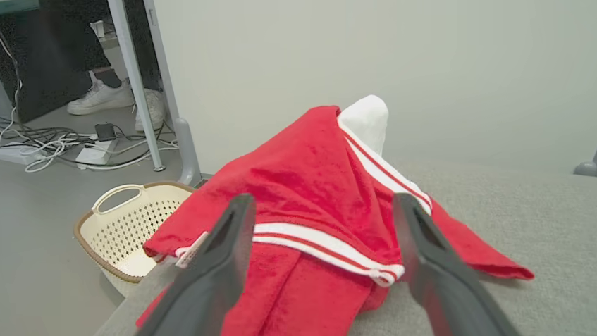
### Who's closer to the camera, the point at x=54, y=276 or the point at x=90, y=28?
the point at x=54, y=276

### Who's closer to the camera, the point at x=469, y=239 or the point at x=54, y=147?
the point at x=469, y=239

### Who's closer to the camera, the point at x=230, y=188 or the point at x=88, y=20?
the point at x=230, y=188

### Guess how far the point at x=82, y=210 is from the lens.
~45.6 inches

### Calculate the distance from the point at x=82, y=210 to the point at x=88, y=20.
~38.2 inches

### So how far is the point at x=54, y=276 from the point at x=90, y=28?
~48.6 inches

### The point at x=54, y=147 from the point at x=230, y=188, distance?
~60.1 inches

